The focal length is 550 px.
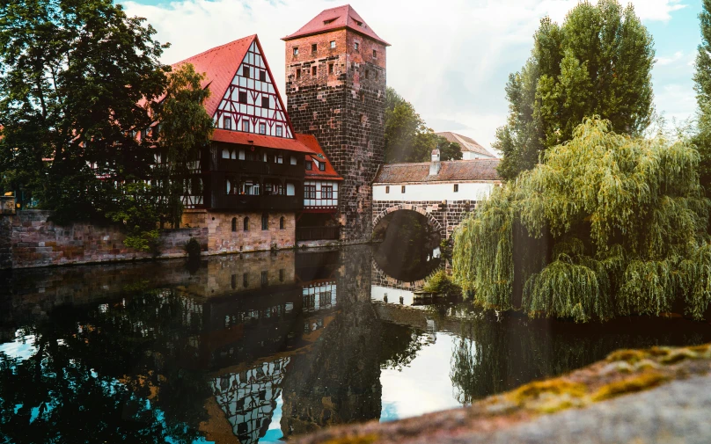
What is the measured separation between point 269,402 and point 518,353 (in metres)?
5.29

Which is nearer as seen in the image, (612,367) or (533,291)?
(612,367)

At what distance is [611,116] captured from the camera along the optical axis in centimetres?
2116

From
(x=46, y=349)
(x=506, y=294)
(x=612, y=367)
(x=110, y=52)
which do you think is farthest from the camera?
(x=110, y=52)

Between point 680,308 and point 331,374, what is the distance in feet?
29.4

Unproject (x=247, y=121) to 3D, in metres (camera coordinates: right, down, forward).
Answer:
(-5.91, -5.50, 29.97)

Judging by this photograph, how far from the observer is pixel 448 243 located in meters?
33.7

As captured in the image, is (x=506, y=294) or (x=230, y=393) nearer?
(x=230, y=393)

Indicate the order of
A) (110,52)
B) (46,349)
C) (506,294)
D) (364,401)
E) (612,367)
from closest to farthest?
(612,367) < (364,401) < (46,349) < (506,294) < (110,52)

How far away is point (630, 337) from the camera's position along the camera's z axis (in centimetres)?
1187

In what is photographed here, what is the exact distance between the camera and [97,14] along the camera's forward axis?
2272cm

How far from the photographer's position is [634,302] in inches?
485

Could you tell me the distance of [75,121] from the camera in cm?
2266

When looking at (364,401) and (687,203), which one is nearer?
(364,401)

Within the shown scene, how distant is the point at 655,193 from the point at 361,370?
7.86 meters

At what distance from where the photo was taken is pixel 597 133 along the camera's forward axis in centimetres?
1320

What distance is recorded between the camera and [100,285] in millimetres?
18781

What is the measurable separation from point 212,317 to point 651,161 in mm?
11282

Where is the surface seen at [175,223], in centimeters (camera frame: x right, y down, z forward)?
(-894, 9, 2716)

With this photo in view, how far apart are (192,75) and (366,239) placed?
17.5 m

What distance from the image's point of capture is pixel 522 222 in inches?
528

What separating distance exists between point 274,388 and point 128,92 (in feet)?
62.2

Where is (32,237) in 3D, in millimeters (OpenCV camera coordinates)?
(-13132, 645, 22250)
